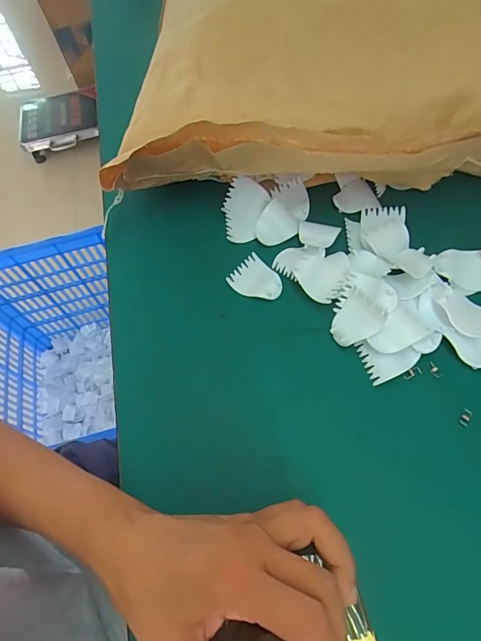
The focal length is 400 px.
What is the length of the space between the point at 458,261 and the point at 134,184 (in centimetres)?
31.6

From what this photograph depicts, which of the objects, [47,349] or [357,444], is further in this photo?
[47,349]

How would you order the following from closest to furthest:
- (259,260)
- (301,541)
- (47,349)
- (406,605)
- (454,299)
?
(301,541), (406,605), (454,299), (259,260), (47,349)

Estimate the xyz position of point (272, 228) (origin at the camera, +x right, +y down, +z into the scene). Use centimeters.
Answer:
(3.1, -8.9, 38.7)

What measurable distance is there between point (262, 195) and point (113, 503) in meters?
0.303

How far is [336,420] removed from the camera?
31.8 centimetres

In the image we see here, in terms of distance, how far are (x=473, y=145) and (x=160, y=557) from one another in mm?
381

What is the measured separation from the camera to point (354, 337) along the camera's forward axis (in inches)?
12.63

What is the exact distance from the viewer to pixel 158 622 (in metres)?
0.210

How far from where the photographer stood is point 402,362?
316 millimetres

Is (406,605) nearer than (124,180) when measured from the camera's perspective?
Yes

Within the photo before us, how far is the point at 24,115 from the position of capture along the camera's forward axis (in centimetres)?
158.9

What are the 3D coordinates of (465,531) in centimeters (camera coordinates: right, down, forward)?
(15.2, 14.3, 27.0)

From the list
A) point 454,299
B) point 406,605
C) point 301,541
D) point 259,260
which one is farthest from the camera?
point 259,260

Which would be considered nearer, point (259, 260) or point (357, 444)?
point (357, 444)

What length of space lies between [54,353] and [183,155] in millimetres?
909

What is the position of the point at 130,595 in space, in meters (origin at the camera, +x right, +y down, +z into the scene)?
(-0.060, 0.151, 0.219)

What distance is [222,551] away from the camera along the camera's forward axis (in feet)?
0.704

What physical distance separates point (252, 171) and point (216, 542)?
0.990 ft

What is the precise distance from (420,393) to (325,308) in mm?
99

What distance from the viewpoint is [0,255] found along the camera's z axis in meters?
0.833

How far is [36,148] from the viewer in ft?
4.736

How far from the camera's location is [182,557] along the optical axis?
0.219 metres
